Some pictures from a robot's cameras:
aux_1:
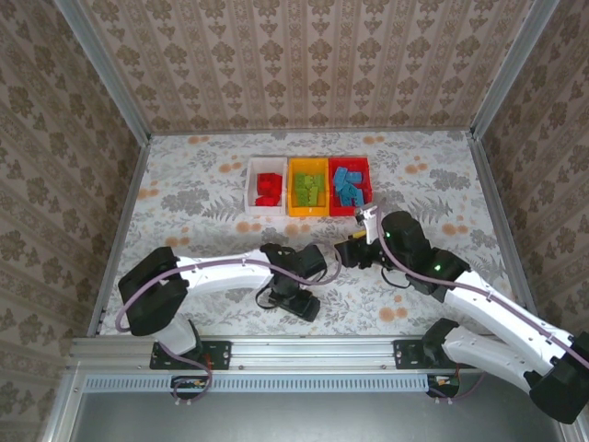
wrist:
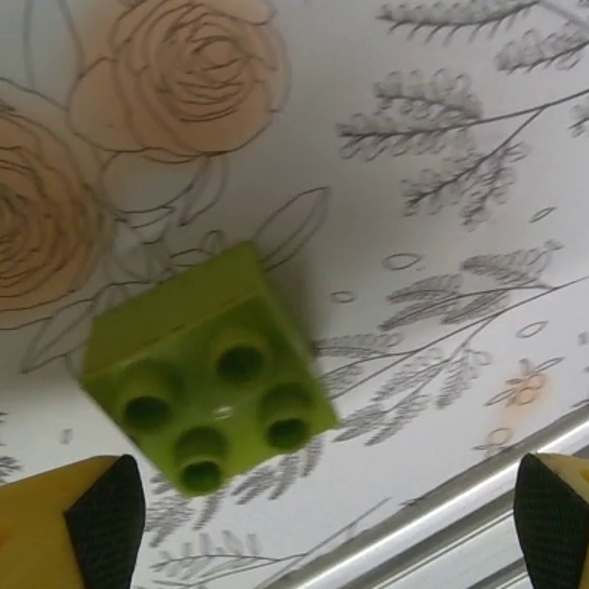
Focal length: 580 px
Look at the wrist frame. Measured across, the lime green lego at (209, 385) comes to 0.03 m.
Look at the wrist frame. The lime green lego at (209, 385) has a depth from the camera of 0.09 m.
